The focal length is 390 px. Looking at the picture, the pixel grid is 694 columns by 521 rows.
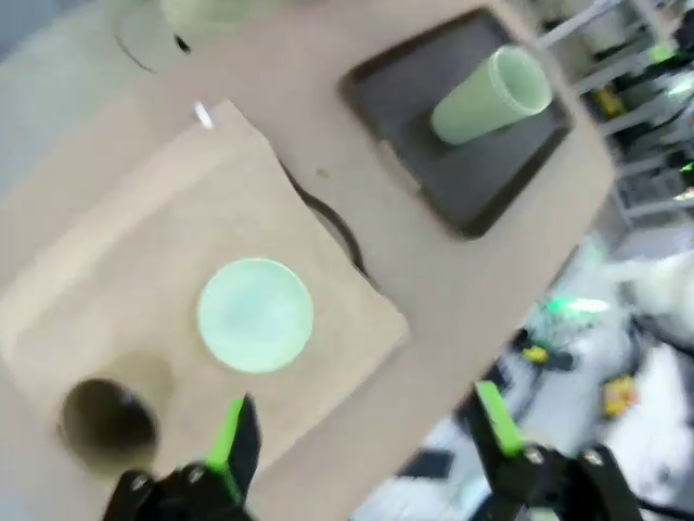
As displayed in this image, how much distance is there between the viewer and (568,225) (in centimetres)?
62.5

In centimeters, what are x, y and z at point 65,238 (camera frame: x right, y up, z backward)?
(-31.7, 3.2, -36.8)

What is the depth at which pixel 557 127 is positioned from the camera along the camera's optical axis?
24.95 inches

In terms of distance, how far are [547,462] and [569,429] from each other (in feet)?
3.01

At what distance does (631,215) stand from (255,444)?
2686 mm

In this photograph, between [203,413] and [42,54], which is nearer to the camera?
[203,413]

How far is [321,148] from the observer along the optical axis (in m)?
0.48

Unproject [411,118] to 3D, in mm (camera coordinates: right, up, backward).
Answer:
(93, 207, -521)

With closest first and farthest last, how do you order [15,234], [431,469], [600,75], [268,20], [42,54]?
1. [15,234]
2. [268,20]
3. [431,469]
4. [42,54]
5. [600,75]

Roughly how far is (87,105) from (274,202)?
121.7 centimetres

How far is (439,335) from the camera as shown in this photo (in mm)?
515

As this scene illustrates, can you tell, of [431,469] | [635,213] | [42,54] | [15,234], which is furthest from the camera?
[635,213]

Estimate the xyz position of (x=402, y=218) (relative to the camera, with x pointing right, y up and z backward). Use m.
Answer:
(0.075, 0.063, -0.509)

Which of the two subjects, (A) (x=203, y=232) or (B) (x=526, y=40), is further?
(B) (x=526, y=40)

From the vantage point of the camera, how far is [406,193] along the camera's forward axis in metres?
0.51

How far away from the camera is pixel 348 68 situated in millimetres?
499

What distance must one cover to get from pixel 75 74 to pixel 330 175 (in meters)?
1.34

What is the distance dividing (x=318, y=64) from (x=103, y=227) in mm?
343

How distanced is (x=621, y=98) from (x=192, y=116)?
8.294 ft

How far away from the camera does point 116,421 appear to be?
0.25 m

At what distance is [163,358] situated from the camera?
0.39 meters

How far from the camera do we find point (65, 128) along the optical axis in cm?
110.1

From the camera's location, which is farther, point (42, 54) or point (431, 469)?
point (42, 54)
